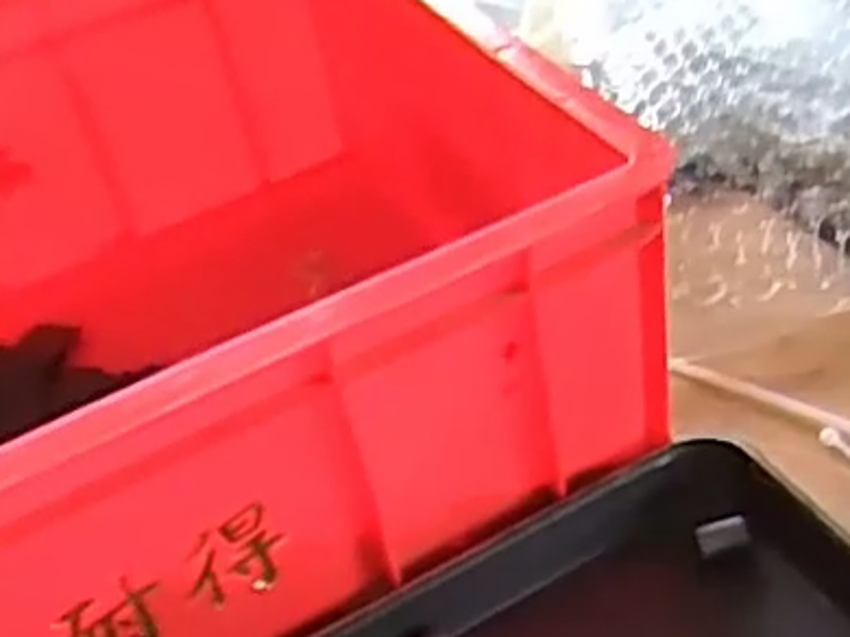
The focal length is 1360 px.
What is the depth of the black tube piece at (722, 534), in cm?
49.4
